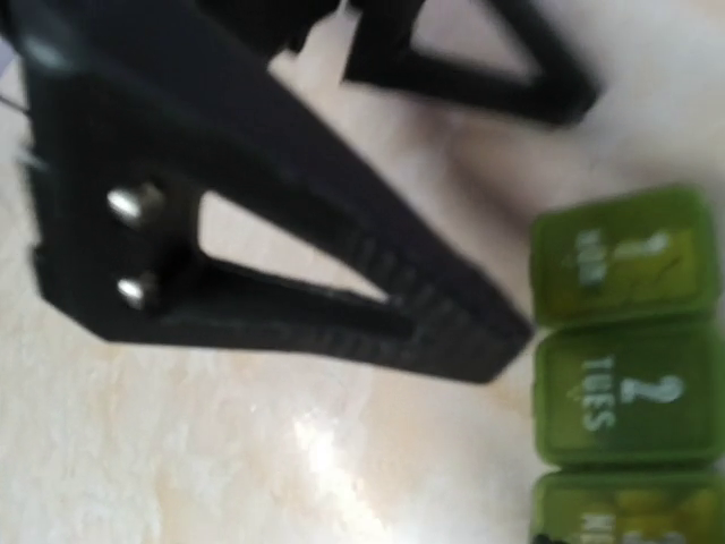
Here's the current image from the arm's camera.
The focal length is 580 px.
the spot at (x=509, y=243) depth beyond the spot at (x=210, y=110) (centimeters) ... 9
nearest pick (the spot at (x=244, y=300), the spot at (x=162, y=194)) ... spot at (x=162, y=194)
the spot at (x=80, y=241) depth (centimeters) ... 8
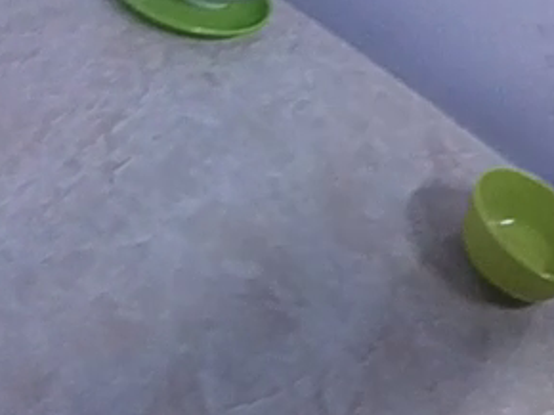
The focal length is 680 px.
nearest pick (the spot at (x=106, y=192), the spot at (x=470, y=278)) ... spot at (x=106, y=192)
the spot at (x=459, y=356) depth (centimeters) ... 42
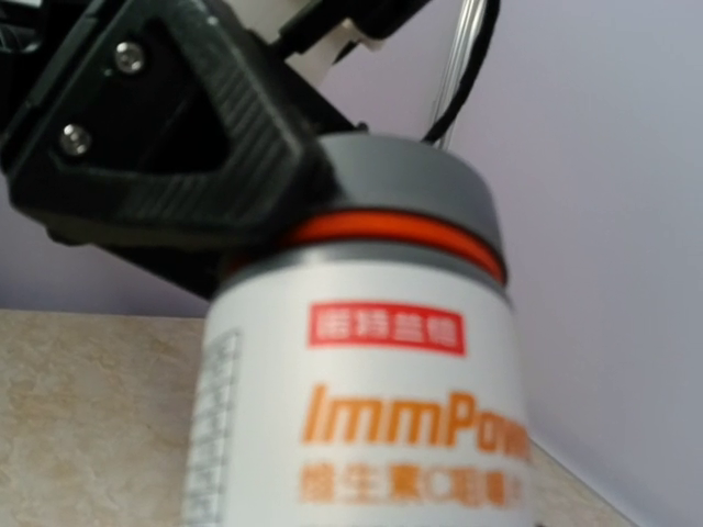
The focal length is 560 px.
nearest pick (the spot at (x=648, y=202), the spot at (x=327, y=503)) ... spot at (x=327, y=503)
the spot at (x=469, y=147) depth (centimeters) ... 88
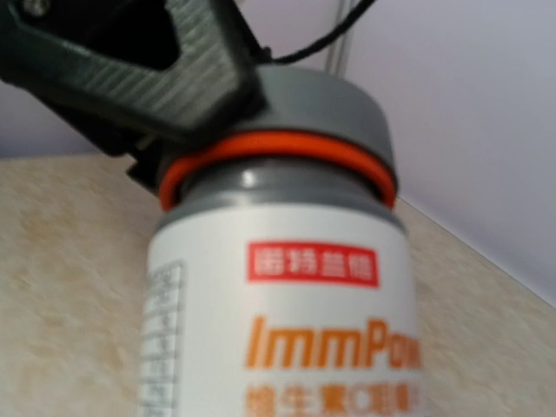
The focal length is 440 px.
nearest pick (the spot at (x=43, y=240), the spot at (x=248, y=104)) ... spot at (x=248, y=104)
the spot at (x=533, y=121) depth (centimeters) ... 57
